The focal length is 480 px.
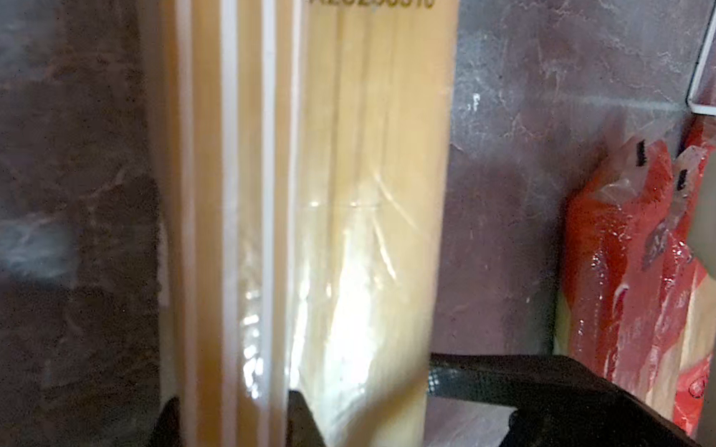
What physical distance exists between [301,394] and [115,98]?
6.2 cm

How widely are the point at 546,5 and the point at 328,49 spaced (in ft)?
0.490

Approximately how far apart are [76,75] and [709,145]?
0.437 m

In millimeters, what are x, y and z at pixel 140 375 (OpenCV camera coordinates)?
(-45, 29, 97)

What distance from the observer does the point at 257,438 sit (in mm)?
76

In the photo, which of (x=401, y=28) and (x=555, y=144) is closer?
(x=401, y=28)

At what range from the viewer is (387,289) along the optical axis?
10.4cm

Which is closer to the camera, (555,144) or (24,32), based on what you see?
(24,32)

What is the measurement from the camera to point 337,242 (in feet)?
0.304

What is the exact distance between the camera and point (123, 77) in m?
0.077

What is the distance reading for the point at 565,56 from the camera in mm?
224

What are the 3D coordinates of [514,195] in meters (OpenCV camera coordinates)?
(0.060, -0.013, 0.219)

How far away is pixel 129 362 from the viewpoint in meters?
0.094

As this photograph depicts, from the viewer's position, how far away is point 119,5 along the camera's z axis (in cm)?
7.3

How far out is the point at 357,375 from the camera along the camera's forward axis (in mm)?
105

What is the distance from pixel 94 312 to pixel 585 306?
0.238 metres

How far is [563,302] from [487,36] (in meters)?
0.149

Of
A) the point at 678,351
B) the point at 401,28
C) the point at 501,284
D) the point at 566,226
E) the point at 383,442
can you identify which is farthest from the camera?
the point at 678,351

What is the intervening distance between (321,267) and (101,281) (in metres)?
0.041

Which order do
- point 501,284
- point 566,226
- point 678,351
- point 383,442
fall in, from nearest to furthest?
point 383,442, point 501,284, point 566,226, point 678,351

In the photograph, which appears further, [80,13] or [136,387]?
[136,387]

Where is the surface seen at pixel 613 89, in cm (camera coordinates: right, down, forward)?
(12.6, -6.7, 28.1)

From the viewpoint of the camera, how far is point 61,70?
0.222 ft
